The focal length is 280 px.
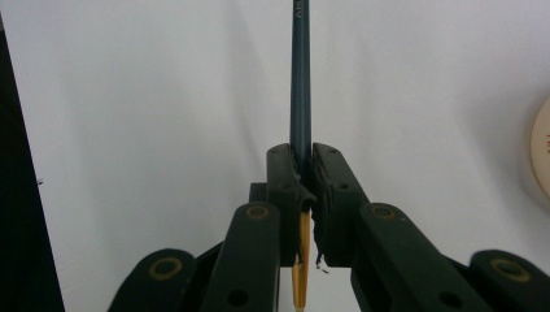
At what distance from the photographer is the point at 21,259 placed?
6.64 inches

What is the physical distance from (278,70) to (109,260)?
6.12 inches

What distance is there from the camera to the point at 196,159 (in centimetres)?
17.5

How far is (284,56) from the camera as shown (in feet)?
0.61

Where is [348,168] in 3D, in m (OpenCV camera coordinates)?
(0.023, 0.004, 0.088)

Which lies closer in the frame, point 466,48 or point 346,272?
point 346,272

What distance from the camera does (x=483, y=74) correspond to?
186 mm

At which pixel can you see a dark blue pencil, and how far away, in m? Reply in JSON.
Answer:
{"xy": [298, 72], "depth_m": 0.092}

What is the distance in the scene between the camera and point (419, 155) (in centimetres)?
17.8

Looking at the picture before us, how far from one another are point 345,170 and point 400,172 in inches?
4.20

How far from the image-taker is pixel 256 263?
0.182ft

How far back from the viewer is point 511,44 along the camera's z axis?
0.19m

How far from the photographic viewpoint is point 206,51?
0.603 feet

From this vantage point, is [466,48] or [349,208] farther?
[466,48]

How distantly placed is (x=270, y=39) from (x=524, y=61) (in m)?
0.17

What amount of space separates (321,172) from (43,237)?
0.594ft

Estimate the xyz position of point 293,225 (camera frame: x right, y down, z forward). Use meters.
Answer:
(0.005, 0.019, 0.077)

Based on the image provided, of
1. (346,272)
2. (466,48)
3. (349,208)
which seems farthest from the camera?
(466,48)
